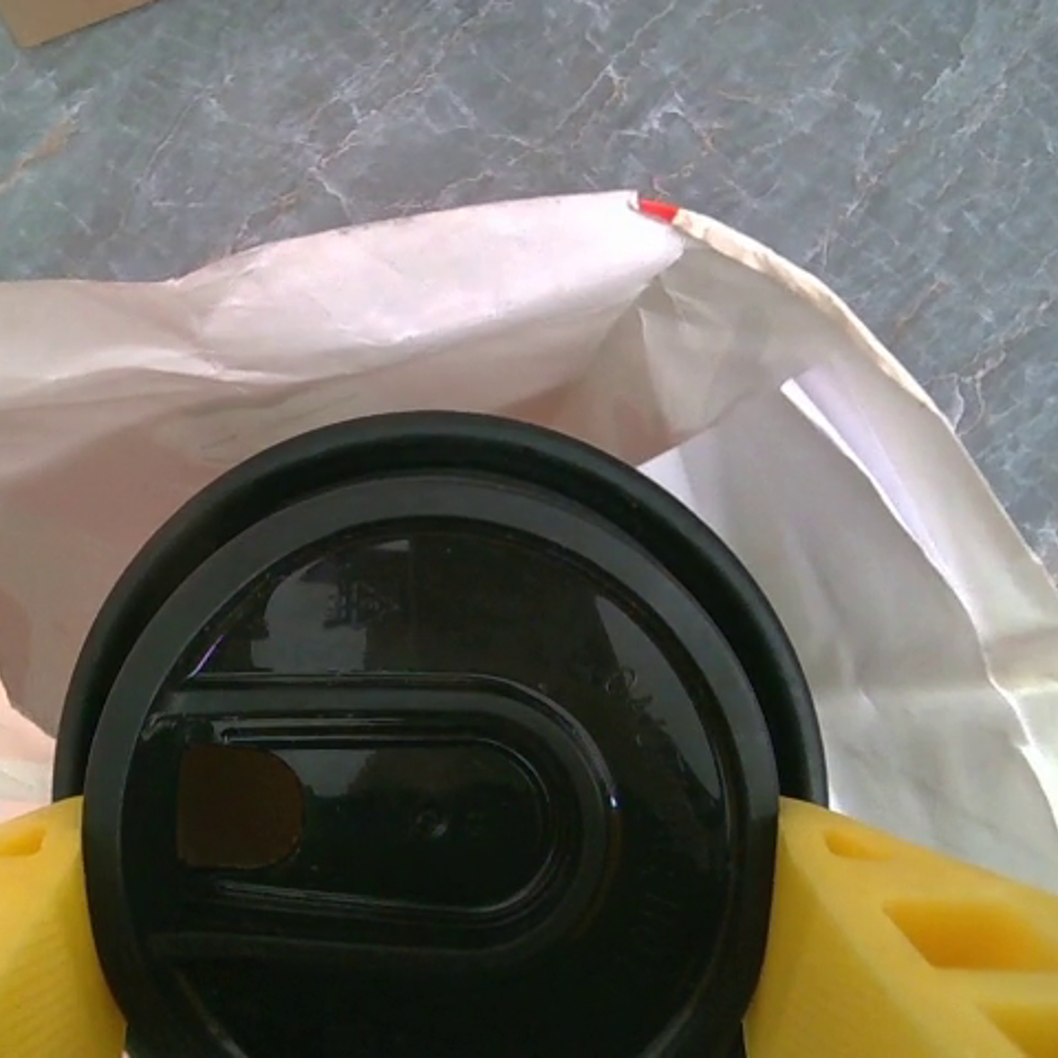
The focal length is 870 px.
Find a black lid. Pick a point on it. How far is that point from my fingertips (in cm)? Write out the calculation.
Where the fingertips would meet: at (432, 852), depth ≈ 9.4 cm
Black lid: at (428, 706), depth ≈ 8.7 cm
Ahead = object depth - fingertip depth = 8.7 - 9.4 = -0.7 cm
Right of the fingertips ≈ 0.0 cm
Down from the fingertips ≈ -1.7 cm
Distance = √(ahead² + right² + down²) = √((-0.7)² + 0.0² + (-1.7)²) = 1.8 cm
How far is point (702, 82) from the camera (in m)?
0.384
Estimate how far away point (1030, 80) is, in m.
0.383
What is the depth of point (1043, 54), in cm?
38.6
